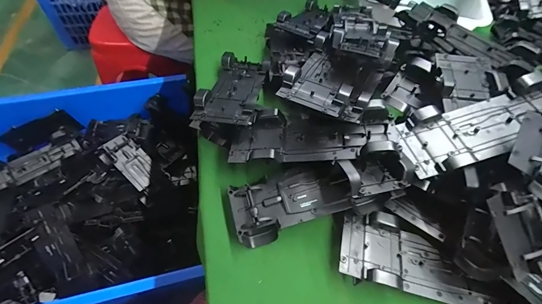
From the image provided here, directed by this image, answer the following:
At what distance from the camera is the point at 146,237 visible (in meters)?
0.603

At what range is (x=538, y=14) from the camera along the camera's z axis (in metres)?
0.603

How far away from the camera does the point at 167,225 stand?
62.3cm

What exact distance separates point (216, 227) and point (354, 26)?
0.363 m

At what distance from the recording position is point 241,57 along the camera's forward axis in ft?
1.673

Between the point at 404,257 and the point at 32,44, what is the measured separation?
236.5 centimetres

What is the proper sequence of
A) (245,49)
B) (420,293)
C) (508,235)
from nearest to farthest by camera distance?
(508,235), (420,293), (245,49)

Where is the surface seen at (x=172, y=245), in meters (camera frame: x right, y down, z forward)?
(-0.205, 0.195, 0.609)

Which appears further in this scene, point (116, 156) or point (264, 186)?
point (116, 156)

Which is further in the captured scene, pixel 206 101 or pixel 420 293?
pixel 206 101

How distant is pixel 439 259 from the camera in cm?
31.9

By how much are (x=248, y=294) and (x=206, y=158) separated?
18.0cm

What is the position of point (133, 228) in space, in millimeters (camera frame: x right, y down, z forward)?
(-287, 160, 608)

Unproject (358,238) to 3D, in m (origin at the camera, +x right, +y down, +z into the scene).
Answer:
(0.096, 0.095, 0.321)

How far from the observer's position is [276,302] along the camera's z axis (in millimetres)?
298

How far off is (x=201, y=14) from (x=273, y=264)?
48.9 centimetres

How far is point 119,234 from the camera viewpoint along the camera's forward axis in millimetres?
597

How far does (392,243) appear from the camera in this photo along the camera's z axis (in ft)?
1.054

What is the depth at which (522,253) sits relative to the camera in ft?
0.842

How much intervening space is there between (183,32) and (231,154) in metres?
0.742

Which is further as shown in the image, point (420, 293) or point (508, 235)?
point (420, 293)

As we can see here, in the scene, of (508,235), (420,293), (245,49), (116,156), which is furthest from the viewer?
(116,156)

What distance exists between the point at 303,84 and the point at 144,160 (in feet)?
1.552
